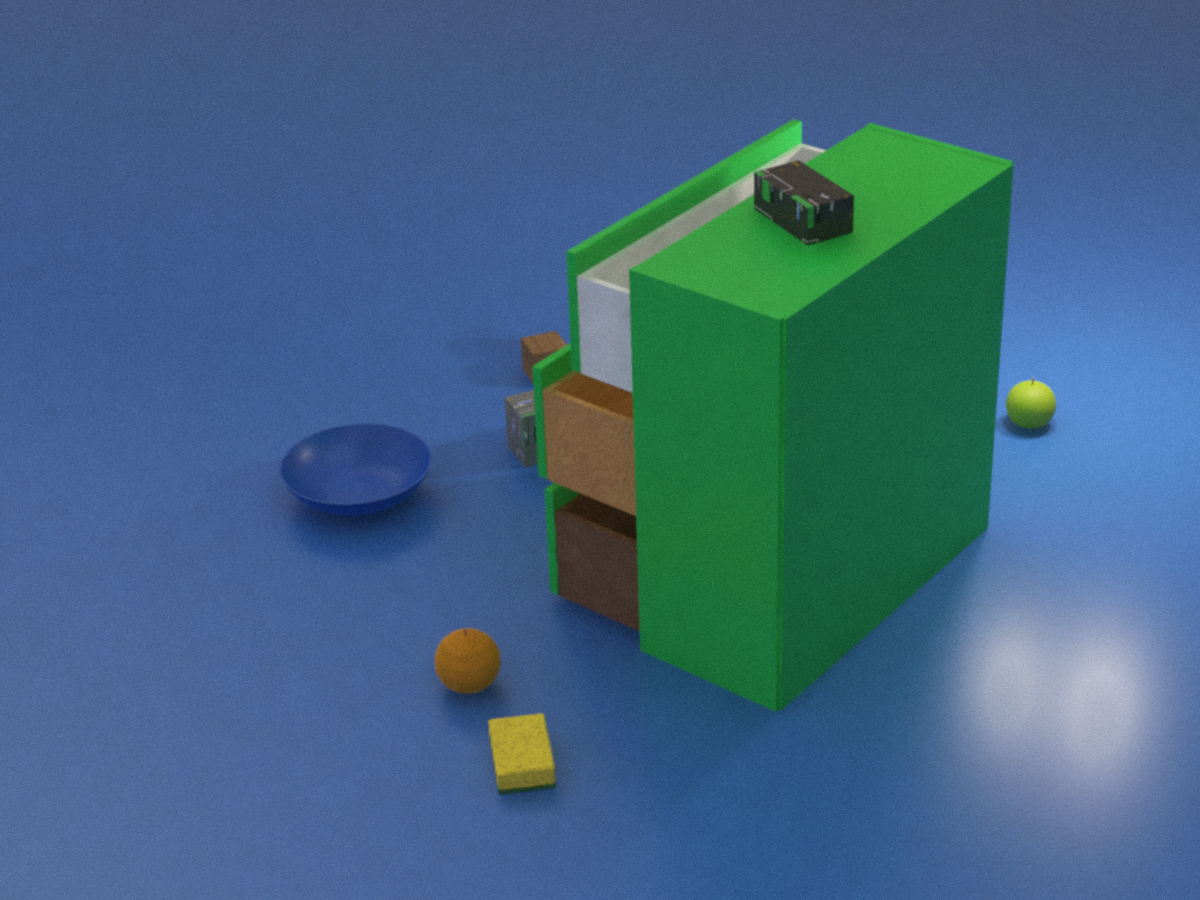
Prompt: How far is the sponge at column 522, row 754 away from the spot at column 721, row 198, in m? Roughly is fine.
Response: Between the sponge at column 522, row 754 and the spot at column 721, row 198, the distance is 0.7 meters.

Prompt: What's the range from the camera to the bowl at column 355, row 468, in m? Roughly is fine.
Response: The depth of the bowl at column 355, row 468 is 2.9 meters.

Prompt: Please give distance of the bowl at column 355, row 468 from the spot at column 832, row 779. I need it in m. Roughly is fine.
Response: The distance of the bowl at column 355, row 468 from the spot at column 832, row 779 is about 0.8 meters.

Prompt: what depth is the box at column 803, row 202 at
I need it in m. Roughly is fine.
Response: Looking through the camera, the box at column 803, row 202 is about 2.3 meters away.

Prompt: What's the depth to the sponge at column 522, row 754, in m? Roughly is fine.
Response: As far as I can tell, the sponge at column 522, row 754 is 2.3 meters from the camera.

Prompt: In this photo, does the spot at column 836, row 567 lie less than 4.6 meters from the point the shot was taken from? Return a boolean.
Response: True

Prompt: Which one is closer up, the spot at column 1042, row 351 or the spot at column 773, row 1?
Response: In the comparison between the spot at column 1042, row 351 and the spot at column 773, row 1, the closer to the camera is the spot at column 1042, row 351.

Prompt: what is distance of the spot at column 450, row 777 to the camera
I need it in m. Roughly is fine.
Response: The spot at column 450, row 777 lies at roughly 2.3 meters from the camera.

